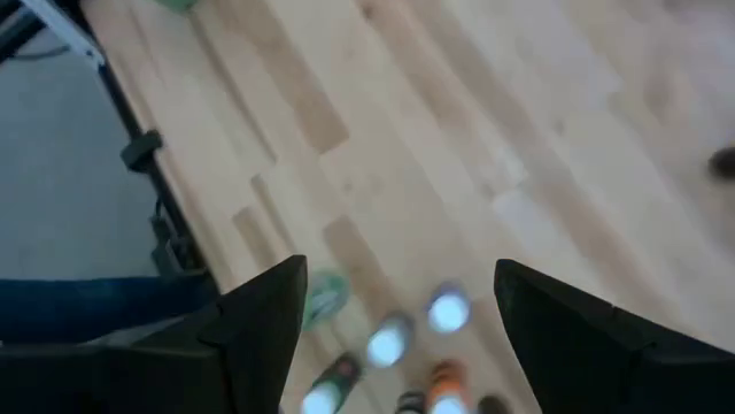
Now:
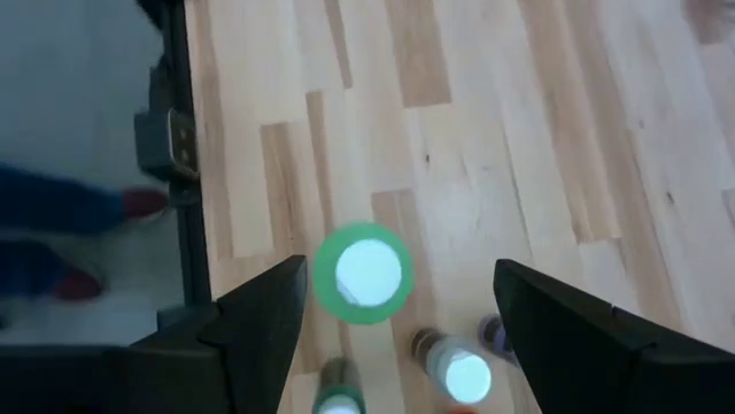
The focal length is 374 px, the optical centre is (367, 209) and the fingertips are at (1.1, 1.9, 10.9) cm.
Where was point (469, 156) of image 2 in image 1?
[380, 170]
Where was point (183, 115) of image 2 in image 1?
[182, 238]
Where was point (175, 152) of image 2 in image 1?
[182, 264]
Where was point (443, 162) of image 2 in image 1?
[362, 184]
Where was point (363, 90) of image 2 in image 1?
[286, 158]
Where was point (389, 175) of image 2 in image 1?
[326, 211]
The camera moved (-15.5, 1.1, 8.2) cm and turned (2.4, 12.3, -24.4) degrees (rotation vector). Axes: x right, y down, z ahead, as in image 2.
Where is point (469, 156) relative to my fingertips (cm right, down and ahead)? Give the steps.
Same point in image 1: (380, 170)
Lens distortion: small
Without the rotation = (380, 170) rotated by (-2.4, -12.3, 24.4) degrees = (313, 177)
Disparity in x = 313 - 469 = -156 px
Pixels from centre = 313 - 367 = -54 px
Depth = (focal length * move right - pixels from centre * move ahead) / disparity = (374 * (-15.5) - (-54) * 8.2) / (-156) = (-5797 - (-442.8)) / (-156) = -5354.2 / (-156) = 34.3 cm
Right of the camera = (x - centre x) * depth / focal length = (469 - 367) * 34.3 / 374 = 9.4 cm
Down from the camera = (y - centre y) * depth / focal length = (156 - 209) * 34.3 / 374 = -4.9 cm
From the fingertips = (right, down, depth) - fingertips = (9.4, -4.9, 34.3) - (1.1, 1.9, 10.9) = (8.3, -6.8, 23.4) cm
Between the fingers? no
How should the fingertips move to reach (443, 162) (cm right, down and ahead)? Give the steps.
Same point in image 1: (362, 184)
Lens distortion: small
Without the rotation = (362, 184) rotated by (-2.4, -12.3, 24.4) degrees = (291, 182)
Disparity in x = 291 - 443 = -152 px
Pixels from centre = 291 - 367 = -76 px
Depth = (focal length * move right - pixels from centre * move ahead) / disparity = (374 * (-15.5) - (-76) * 8.2) / (-152) = (-5797 - (-623.2)) / (-152) = -5173.8 / (-152) = 34.0 cm
Right of the camera = (x - centre x) * depth / focal length = (443 - 367) * 34.0 / 374 = 6.9 cm
Down from the camera = (y - centre y) * depth / focal length = (162 - 209) * 34.0 / 374 = -4.3 cm
From the fingertips = (right, down, depth) - fingertips = (6.9, -4.3, 34.0) - (1.1, 1.9, 10.9) = (5.8, -6.2, 23.1) cm
Between the fingers? no
